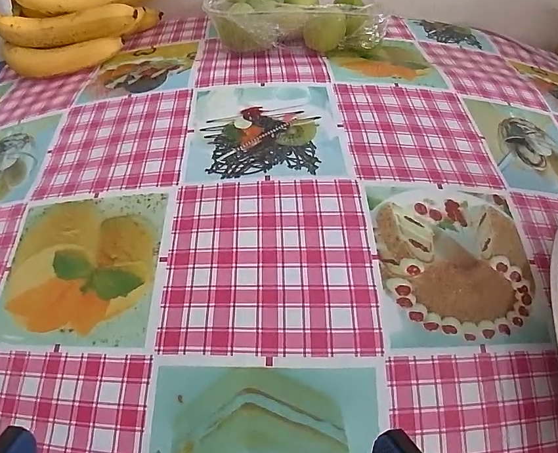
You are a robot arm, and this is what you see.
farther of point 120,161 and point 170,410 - point 120,161
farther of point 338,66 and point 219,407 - point 338,66
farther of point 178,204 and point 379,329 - point 178,204
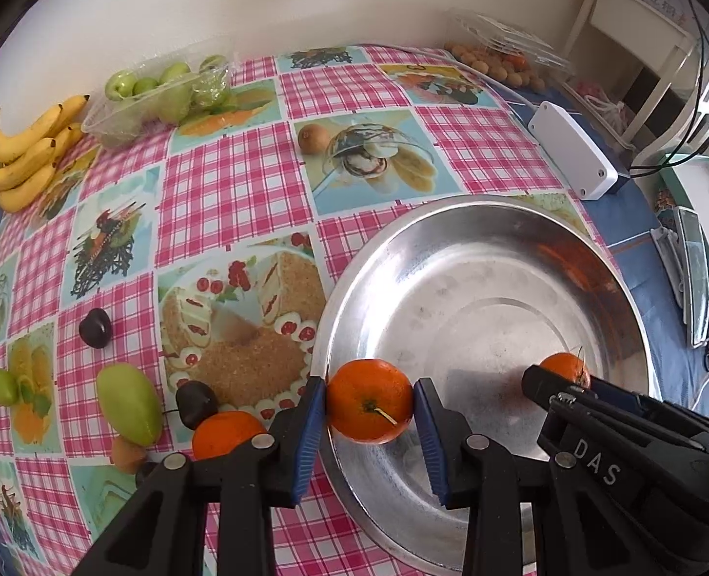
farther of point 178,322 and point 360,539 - point 178,322
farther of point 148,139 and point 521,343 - point 148,139
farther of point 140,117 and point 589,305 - point 140,117
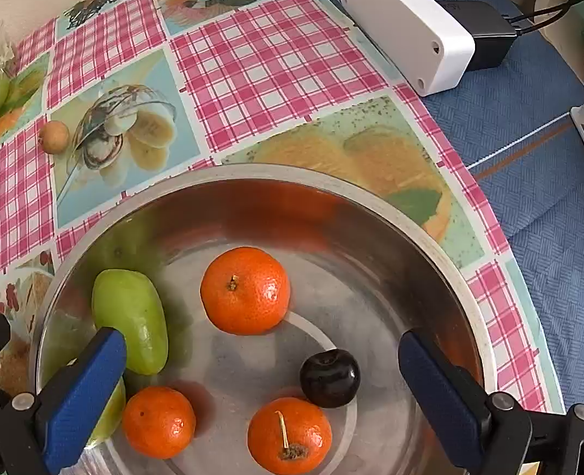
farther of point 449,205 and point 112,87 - point 112,87
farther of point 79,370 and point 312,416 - point 312,416
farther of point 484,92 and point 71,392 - point 484,92
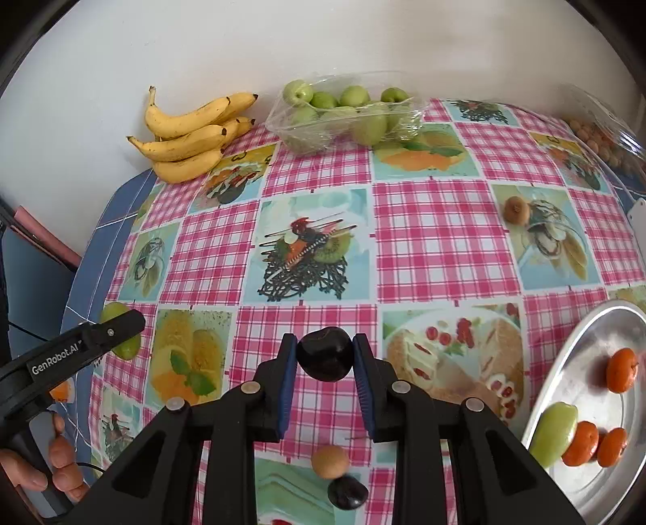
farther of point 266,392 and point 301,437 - point 301,437
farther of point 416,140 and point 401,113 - point 416,140
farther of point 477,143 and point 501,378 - point 477,143
